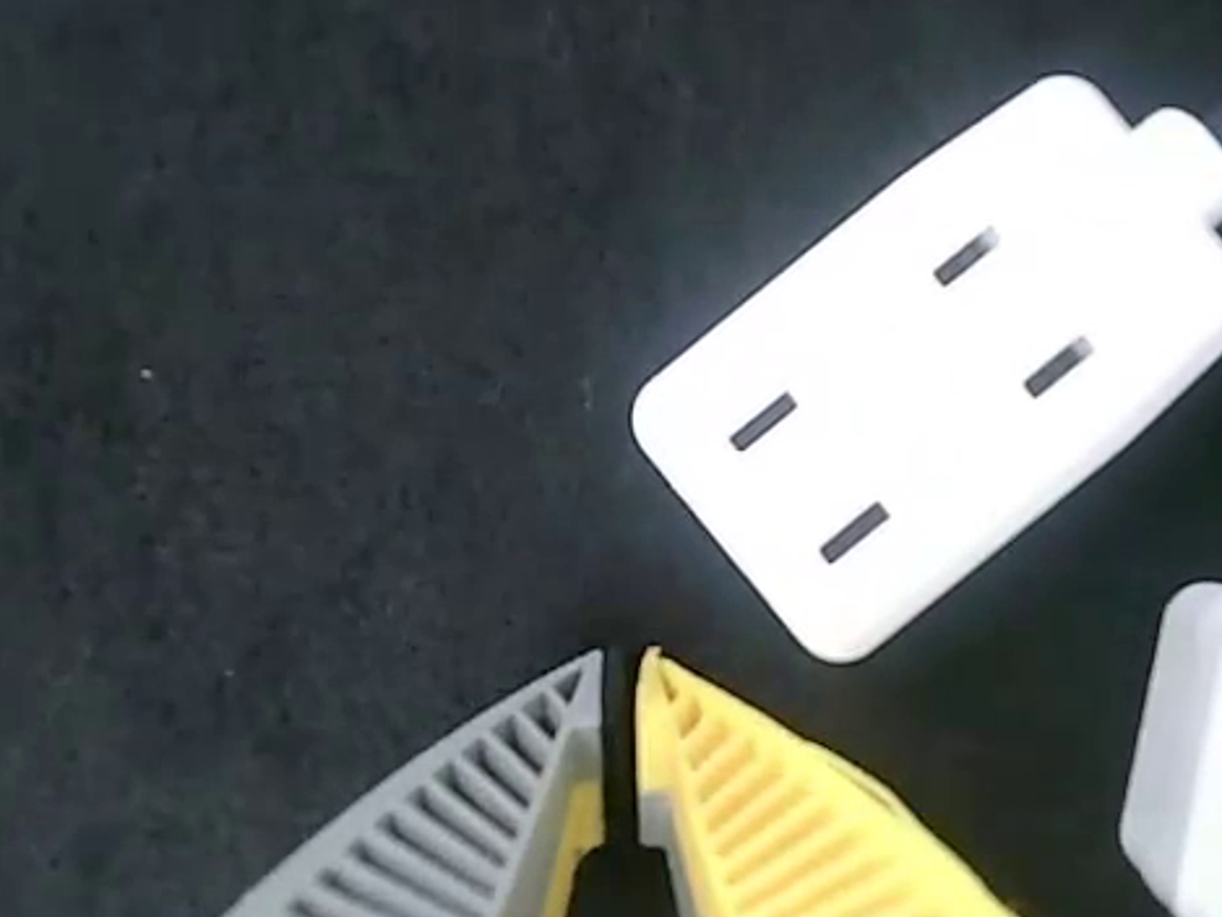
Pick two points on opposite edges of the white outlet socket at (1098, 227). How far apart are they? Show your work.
Real size ≈ 2.7 cm
Edges: (1002, 108), (1210, 365)
Apparent size = √((1210 − 1002)² + (365 − 108)²) = 331 px
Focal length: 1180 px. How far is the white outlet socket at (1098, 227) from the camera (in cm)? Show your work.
Distance = focal length × real size / apparent size = 1180 × 2.7 / 331 = 9.6 cm
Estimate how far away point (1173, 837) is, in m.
0.100
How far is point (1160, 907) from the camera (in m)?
0.119
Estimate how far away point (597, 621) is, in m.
0.120
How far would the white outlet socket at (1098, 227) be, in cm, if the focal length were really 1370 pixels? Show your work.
Distance = focal length × real size / apparent size = 1370 × 2.7 / 331 = 11.2 cm
